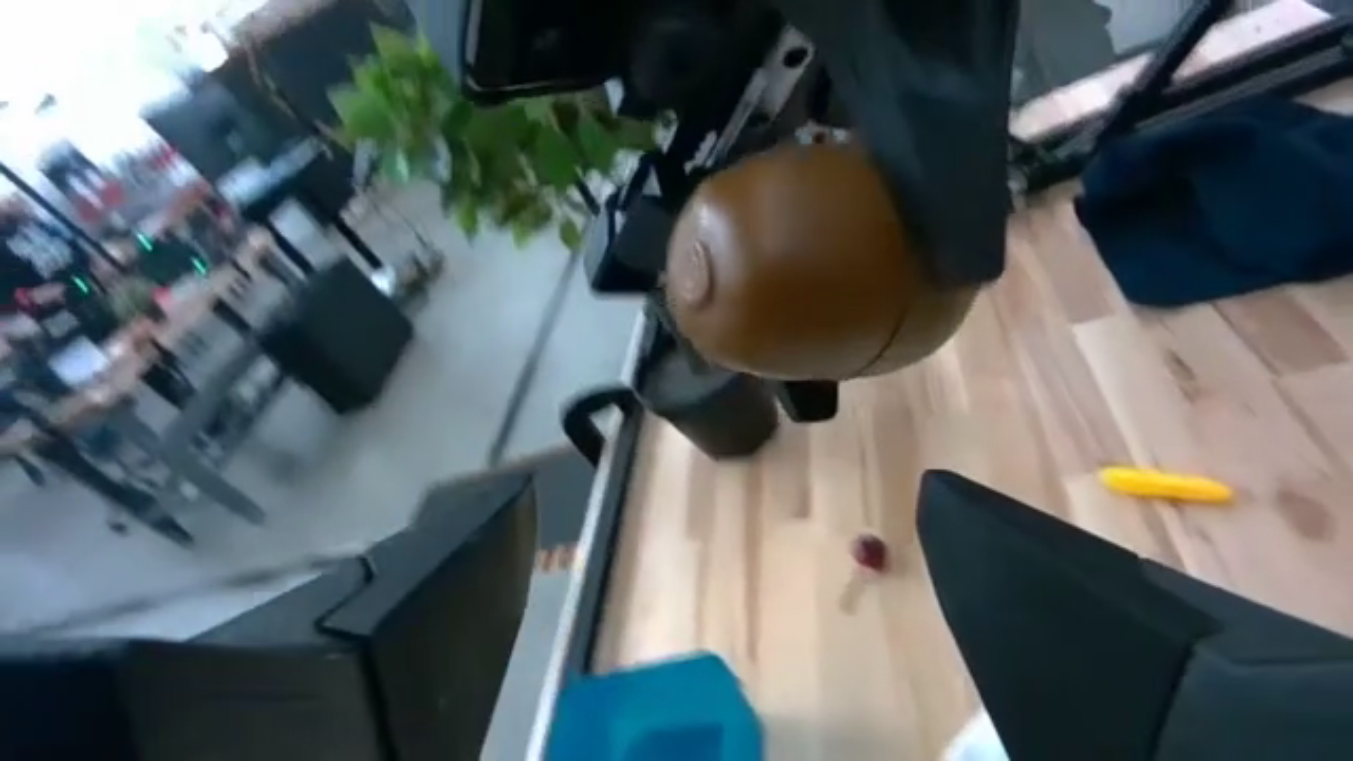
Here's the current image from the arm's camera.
the kiwi_width (cm)	5
depth at the kiwi (cm)	12
